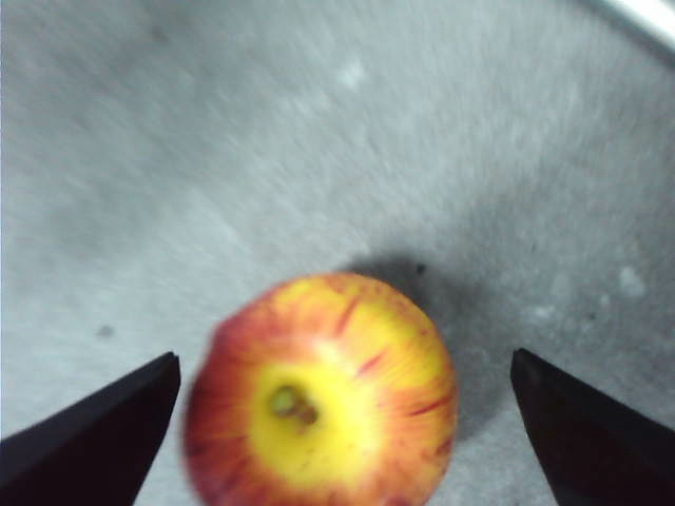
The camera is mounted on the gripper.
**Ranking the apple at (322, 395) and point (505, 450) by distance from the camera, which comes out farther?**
point (505, 450)

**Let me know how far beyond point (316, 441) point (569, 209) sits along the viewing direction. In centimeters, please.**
6.0

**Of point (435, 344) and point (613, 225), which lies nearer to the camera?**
point (435, 344)

